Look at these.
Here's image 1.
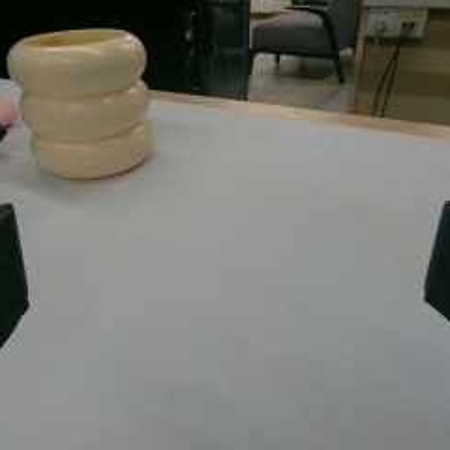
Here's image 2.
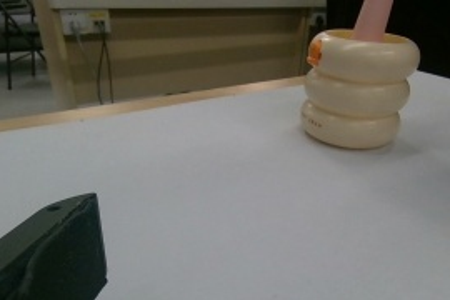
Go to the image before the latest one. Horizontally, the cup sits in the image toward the left.
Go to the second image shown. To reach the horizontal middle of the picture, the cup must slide left.
